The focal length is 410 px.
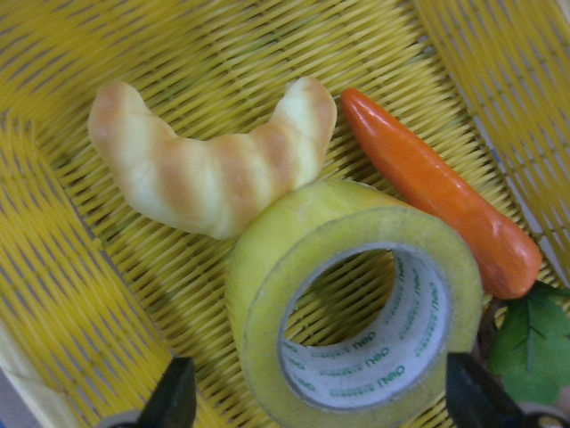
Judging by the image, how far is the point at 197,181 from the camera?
0.185 m

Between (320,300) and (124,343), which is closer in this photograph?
(124,343)

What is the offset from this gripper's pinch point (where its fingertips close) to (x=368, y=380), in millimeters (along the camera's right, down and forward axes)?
(28, 23, 43)

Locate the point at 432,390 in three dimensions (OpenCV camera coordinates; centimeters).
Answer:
(6.7, 8.5, 19.5)

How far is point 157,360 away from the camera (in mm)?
211

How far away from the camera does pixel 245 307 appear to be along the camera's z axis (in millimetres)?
162

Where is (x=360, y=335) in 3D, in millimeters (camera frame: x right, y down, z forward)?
(39, 70, 232)

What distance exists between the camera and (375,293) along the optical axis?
240 mm

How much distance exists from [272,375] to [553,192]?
0.185 m

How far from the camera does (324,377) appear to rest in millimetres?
203

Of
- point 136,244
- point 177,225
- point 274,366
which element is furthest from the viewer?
point 136,244

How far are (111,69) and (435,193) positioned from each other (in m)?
0.180

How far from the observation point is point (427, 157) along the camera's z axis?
8.56 inches

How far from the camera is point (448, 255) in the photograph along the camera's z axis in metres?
0.177

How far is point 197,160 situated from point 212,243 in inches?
2.24

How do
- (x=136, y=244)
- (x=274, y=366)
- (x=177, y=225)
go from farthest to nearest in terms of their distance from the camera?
(x=136, y=244) → (x=177, y=225) → (x=274, y=366)

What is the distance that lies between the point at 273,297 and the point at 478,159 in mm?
164

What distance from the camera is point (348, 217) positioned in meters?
0.161

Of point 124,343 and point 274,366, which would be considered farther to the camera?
point 124,343

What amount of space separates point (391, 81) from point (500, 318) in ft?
0.508

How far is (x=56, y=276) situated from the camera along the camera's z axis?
18.5cm

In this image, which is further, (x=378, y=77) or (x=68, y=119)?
(x=378, y=77)

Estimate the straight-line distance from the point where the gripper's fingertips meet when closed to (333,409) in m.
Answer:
0.039

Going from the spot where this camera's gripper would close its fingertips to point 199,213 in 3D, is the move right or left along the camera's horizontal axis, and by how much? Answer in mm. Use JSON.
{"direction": "left", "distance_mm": 52}

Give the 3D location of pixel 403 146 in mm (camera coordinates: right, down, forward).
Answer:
(60, -34, 218)

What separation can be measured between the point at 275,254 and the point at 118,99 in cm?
10.4

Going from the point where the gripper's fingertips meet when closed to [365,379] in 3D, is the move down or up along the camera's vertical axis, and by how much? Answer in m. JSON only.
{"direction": "down", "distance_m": 0.023}
